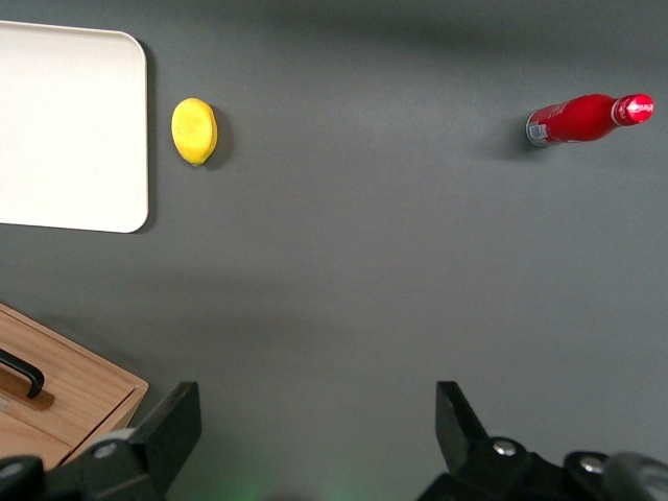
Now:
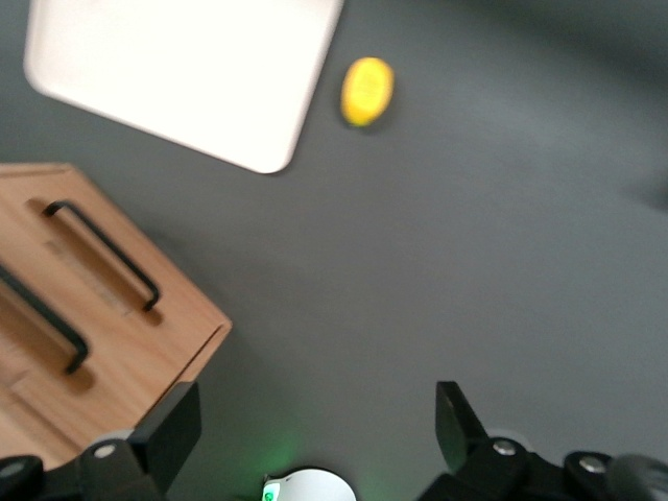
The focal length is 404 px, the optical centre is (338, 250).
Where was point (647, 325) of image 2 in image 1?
[544, 271]
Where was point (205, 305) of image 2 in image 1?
[114, 373]
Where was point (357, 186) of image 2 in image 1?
[221, 219]
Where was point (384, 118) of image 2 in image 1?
[223, 150]
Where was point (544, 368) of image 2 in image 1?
[462, 342]
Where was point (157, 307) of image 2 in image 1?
[44, 390]
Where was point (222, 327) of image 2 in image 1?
[136, 390]
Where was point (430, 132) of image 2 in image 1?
[271, 149]
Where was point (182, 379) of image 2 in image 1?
[74, 455]
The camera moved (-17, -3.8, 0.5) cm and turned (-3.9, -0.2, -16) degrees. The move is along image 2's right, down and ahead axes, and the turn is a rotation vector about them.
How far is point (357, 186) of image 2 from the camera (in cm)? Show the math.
Same point in image 1: (221, 219)
Lens distortion: small
With the camera's turn undone = (221, 219) rotated by (3.9, 0.2, 16) degrees = (238, 160)
Disparity in x = 238 - 357 = -119 px
Pixels from centre = 238 - 338 = -100 px
Depth = (focal length * move right - pixels from centre * move ahead) / disparity = (404 * (-17) - (-100) * 0.5) / (-119) = (-6868 - (-50)) / (-119) = -6818 / (-119) = 57.3 cm
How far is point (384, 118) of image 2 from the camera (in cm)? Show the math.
Same point in image 1: (223, 150)
Lens distortion: small
With the camera's turn undone = (223, 150) rotated by (3.9, 0.2, 16) degrees = (259, 92)
Disparity in x = 259 - 384 = -125 px
Pixels from centre = 259 - 338 = -79 px
Depth = (focal length * move right - pixels from centre * move ahead) / disparity = (404 * (-17) - (-79) * 0.5) / (-125) = (-6868 - (-39.5)) / (-125) = -6828.5 / (-125) = 54.6 cm
